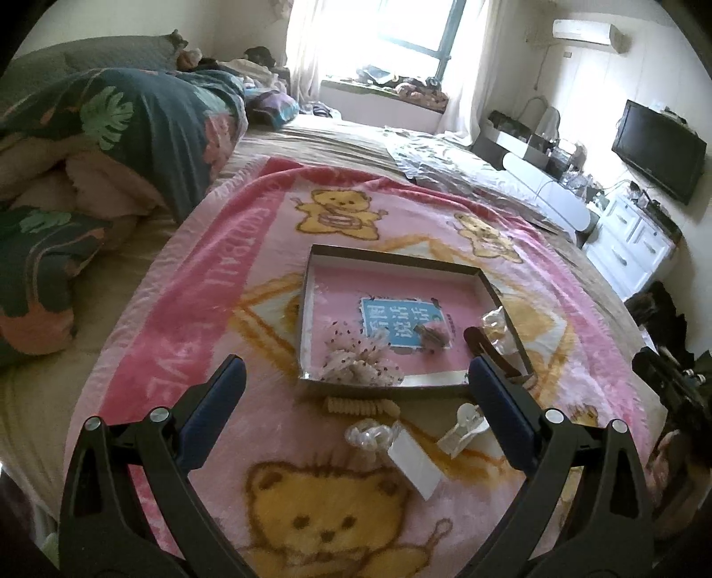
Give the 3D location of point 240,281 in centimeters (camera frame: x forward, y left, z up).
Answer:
(37.1, 16.6, 0.3)

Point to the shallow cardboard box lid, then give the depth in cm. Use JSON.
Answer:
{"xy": [487, 285], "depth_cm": 43.3}

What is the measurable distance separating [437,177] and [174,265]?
81.5cm

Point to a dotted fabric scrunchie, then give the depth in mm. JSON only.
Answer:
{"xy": [361, 363], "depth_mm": 275}

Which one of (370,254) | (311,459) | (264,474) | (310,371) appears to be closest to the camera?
(264,474)

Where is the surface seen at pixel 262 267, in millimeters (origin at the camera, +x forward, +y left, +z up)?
(401, 141, 25)

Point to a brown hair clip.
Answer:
[492, 351]

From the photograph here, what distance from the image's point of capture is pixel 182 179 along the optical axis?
366 mm

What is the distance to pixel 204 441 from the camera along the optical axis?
0.069 metres

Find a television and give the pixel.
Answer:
(659, 149)

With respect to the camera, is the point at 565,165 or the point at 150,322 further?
the point at 565,165

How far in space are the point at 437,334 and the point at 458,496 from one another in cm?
19.8

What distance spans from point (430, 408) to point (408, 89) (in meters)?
2.927

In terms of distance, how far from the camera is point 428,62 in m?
2.364

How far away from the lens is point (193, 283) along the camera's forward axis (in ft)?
1.129

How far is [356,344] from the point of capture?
30.2 cm

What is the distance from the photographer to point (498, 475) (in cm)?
21.7

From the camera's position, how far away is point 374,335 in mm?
322

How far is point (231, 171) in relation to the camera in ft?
2.090

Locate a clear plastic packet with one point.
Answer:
[496,323]

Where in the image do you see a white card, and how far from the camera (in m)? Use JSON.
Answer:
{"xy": [414, 463], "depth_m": 0.202}

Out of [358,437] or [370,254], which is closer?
[358,437]

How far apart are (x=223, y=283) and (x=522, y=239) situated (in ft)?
2.536
